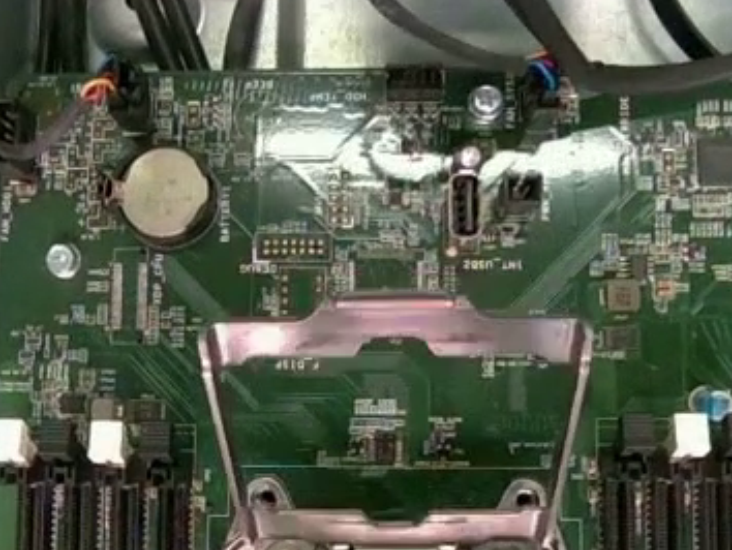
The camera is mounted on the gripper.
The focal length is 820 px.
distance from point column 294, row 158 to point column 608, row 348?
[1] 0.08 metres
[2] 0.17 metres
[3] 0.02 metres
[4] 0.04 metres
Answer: 1
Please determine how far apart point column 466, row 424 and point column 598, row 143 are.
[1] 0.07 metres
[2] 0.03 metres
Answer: 1
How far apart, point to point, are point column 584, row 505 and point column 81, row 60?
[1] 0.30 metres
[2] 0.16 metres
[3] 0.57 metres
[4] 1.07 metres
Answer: 2
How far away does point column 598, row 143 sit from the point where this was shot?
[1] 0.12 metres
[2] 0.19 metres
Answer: 2
